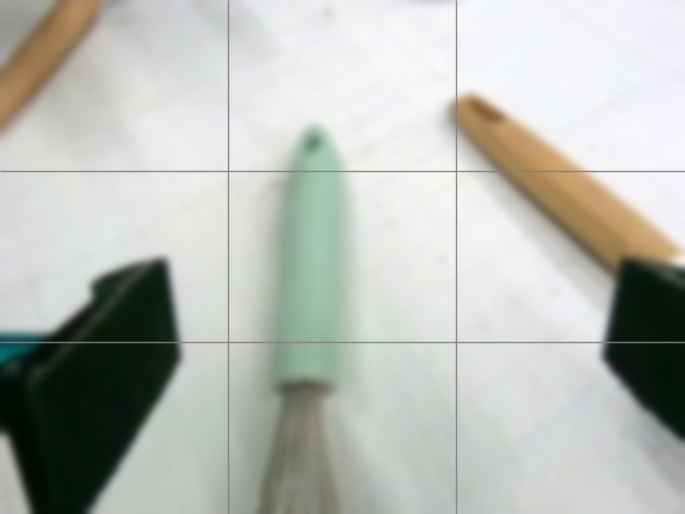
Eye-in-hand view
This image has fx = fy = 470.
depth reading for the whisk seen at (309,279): 174 mm
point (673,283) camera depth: 77 mm
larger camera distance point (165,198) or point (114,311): point (165,198)
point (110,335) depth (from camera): 71 mm
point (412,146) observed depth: 226 mm
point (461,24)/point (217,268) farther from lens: point (461,24)
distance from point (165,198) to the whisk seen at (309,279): 85 mm
